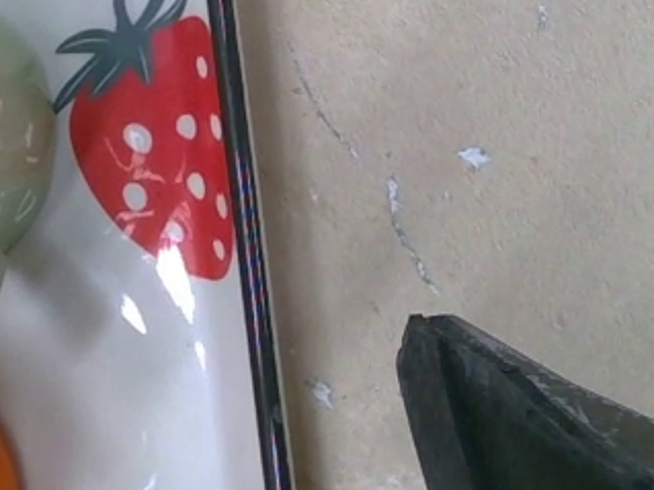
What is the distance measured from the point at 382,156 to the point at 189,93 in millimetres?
55

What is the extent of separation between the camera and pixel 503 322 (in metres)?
0.22

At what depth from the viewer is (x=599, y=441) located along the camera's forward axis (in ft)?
0.31

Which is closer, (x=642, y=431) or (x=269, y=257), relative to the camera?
(x=642, y=431)

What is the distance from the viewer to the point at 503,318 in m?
0.22

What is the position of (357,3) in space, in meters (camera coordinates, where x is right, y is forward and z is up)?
(0.007, 0.228, 0.063)

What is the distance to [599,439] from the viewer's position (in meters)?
0.10

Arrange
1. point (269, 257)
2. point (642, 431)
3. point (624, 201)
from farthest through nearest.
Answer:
point (269, 257) → point (624, 201) → point (642, 431)

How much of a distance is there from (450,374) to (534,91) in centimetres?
10.3

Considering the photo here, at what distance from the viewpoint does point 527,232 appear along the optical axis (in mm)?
217

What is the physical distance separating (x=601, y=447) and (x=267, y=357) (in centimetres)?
13.2

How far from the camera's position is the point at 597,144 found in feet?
0.70

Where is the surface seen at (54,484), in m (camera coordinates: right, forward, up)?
(-0.079, 0.251, -0.070)

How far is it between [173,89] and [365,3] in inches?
2.23

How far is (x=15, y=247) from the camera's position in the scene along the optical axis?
0.25 metres

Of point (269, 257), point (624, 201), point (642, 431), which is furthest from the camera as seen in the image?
point (269, 257)

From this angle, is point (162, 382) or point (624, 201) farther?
point (162, 382)

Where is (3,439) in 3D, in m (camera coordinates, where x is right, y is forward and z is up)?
(-0.097, 0.257, -0.058)

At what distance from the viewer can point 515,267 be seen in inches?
8.60

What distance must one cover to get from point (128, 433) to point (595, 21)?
16.0 centimetres

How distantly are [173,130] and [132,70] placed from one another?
0.02 m

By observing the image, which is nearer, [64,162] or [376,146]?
[376,146]

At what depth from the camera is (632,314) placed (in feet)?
0.69
